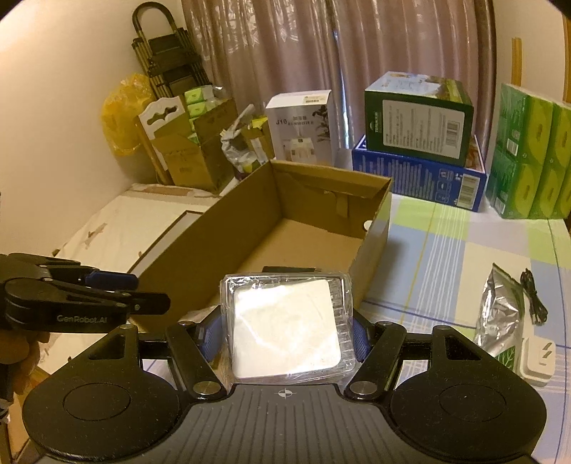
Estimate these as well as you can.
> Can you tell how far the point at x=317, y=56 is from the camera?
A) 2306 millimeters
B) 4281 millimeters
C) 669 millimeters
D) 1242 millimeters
D) 1242 millimeters
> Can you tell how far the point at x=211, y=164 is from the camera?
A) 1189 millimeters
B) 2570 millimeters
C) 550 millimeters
A) 1189 millimeters
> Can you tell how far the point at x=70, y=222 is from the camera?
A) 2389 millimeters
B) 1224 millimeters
B) 1224 millimeters
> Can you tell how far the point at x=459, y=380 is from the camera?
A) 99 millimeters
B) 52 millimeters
B) 52 millimeters
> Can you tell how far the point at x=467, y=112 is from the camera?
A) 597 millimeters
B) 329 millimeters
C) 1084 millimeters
B) 329 millimeters
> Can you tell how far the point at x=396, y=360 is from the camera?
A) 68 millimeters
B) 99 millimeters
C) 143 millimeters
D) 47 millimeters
A) 68 millimeters
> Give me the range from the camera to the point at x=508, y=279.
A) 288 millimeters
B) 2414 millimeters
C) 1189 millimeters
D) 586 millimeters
A) 288 millimeters
